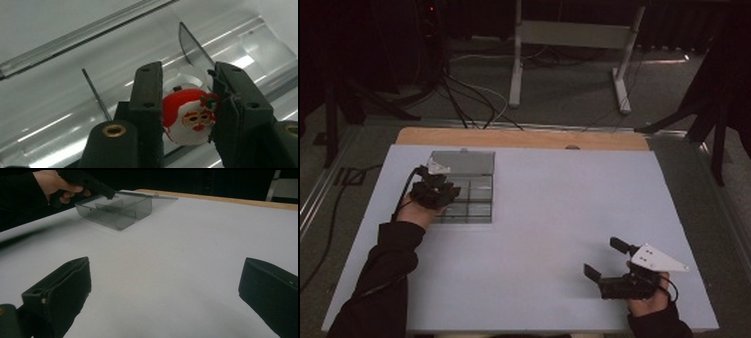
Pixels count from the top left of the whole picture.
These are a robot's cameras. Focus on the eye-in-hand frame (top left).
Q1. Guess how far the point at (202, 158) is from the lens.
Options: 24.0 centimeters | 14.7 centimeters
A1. 14.7 centimeters

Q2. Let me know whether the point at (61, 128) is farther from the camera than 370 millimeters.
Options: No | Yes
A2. No

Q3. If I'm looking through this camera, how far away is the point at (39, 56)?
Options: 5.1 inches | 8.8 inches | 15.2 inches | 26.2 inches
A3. 5.1 inches

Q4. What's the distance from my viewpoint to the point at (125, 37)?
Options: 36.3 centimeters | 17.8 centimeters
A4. 17.8 centimeters

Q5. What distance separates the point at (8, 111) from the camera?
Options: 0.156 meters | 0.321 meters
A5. 0.156 meters

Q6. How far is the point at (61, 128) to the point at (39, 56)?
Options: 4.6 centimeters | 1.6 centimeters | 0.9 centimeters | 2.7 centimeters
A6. 4.6 centimeters

